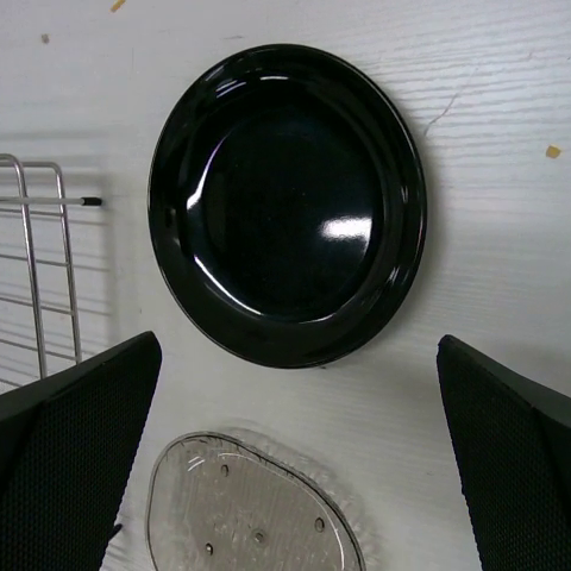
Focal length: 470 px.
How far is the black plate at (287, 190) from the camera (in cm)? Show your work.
Real size: about 14.6 cm
Edges: (287, 45), (287, 366)
Size in the image = 366 - 45 = 321 px
Depth = focal length * real size / size in the image = 470 * 14.6 / 321 = 21.4 cm
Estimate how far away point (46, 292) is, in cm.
33.3
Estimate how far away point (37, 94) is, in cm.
30.2
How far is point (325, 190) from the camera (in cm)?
22.0
